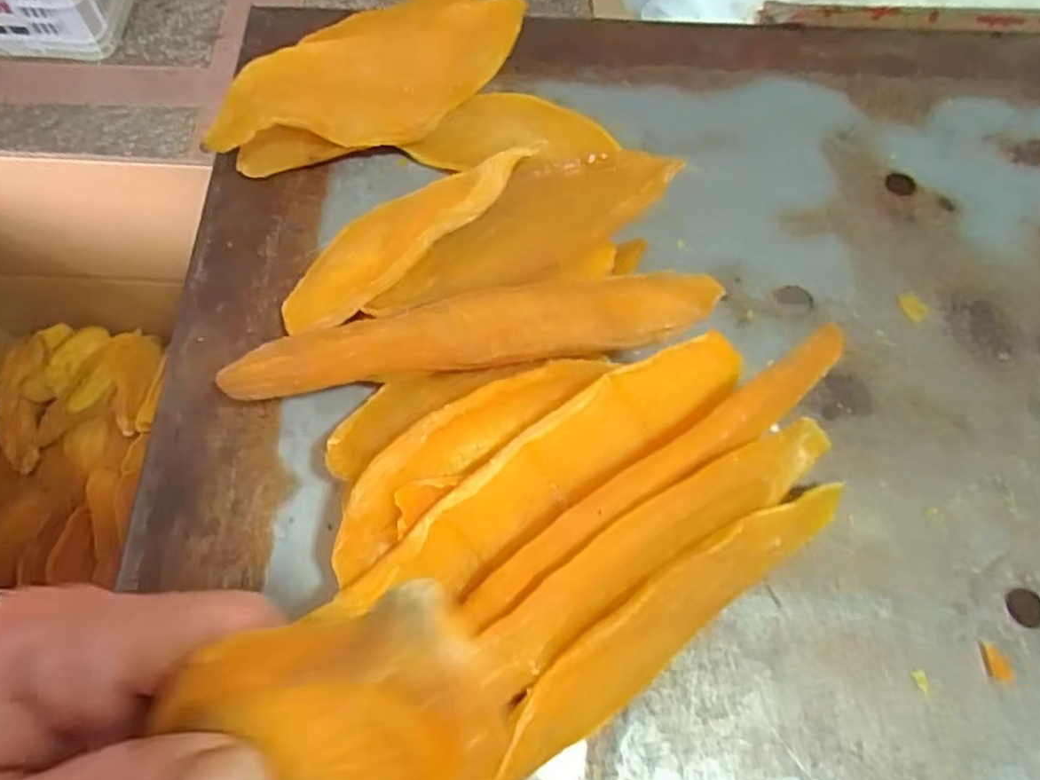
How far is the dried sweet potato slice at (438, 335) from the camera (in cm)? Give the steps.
Opposite edges: (226, 367), (719, 299)
Real size ~ 18.7 cm
Apparent size = sqrt((719 - 226)**2 + (367 - 299)**2) = 498 px
Focal length ~ 670 px
Distance from the camera = focal length * real size / apparent size = 670 * 18.7 / 498 = 25.2 cm
